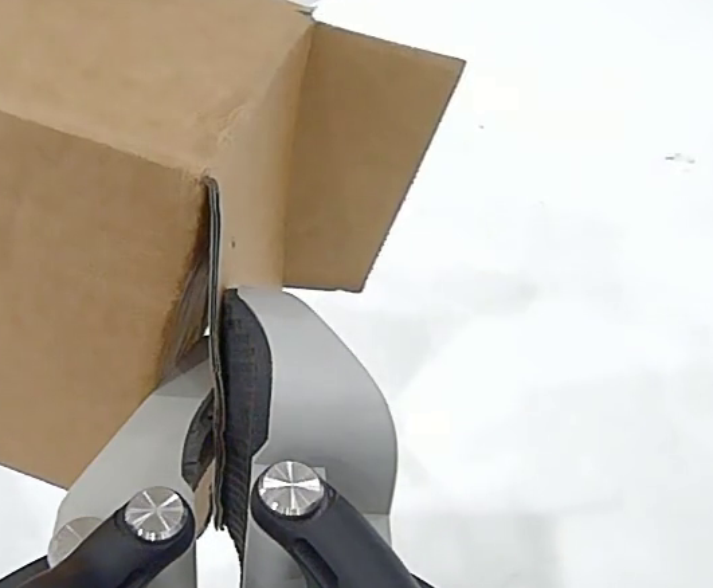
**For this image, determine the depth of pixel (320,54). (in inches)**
5.4 in

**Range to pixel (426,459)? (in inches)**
11.6 in

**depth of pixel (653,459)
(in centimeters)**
26.6 cm

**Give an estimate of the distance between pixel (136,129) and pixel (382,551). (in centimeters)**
6.4 cm

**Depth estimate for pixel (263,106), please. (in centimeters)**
10.8 cm

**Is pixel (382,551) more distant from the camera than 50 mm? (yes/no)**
Yes

